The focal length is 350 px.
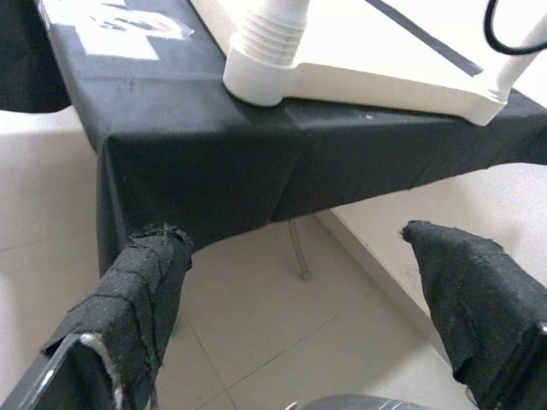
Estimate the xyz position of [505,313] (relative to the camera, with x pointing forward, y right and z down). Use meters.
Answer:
(0.066, 0.044, 0.021)

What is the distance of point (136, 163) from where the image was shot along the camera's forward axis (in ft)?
0.765

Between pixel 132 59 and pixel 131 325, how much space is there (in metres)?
0.281

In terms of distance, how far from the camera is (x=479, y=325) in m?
0.071

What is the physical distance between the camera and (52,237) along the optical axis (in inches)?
33.60

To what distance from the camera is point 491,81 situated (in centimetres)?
44.7

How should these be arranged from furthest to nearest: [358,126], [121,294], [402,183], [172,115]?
[402,183]
[358,126]
[172,115]
[121,294]

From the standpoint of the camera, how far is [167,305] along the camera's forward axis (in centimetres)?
8.2

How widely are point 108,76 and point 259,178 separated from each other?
143mm

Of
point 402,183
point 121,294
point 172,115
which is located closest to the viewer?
point 121,294

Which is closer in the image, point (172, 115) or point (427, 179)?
point (172, 115)

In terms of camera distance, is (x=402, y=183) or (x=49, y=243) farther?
(x=49, y=243)

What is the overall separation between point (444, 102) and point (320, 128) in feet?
0.728

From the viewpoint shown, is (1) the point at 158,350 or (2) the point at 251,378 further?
(2) the point at 251,378

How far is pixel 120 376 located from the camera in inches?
2.53

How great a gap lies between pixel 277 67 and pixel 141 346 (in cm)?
25.7

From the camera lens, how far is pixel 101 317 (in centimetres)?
6.2

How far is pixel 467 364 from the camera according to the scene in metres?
0.073

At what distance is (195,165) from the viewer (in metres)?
0.259

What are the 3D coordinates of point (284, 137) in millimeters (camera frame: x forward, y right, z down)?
(296, 8, -57)

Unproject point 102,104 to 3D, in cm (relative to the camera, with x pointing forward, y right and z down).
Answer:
(23.5, -11.8, -6.8)

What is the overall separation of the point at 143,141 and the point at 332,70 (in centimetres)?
19.1

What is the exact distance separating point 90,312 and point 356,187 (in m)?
0.385
